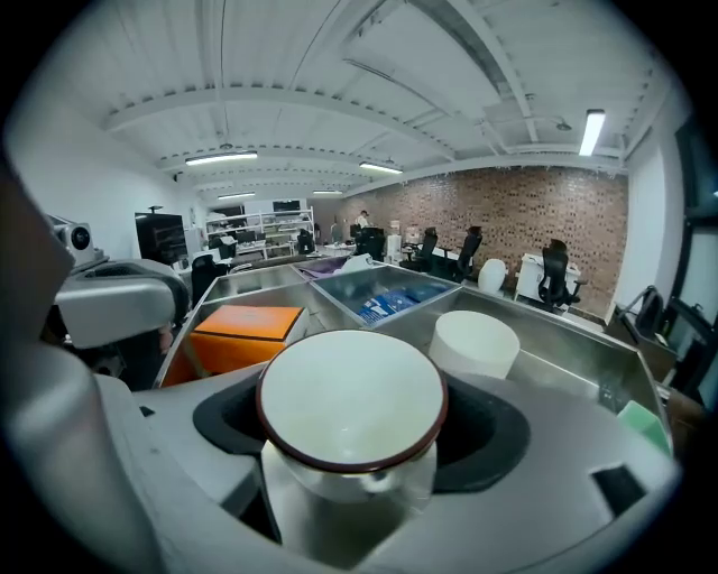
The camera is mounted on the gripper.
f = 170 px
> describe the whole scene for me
A gripper's wide-angle camera looks over a cup with a dark rim held close to the lens, with metal bins behind it containing an orange box, a white round object and a blue packet. Beyond the bins is an office or workshop with black office chairs, desks, shelving and a person in the background. The white ceiling has long strip lights.
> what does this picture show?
A fisheye gripper view of a dark-rimmed cup in front of metal bins holding assorted items, in a large room with desks and chairs.
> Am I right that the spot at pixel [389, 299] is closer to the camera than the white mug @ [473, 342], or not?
no
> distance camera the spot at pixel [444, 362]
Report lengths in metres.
roughly 0.14 meters
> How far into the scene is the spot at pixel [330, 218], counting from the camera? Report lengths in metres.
roughly 5.95 meters
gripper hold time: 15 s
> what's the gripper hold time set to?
15 s
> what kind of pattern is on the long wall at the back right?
Brown brick pattern
